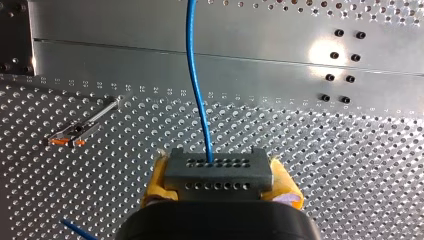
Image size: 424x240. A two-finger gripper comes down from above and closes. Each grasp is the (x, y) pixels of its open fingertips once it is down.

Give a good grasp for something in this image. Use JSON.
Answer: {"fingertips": [[52, 127], [100, 138]]}

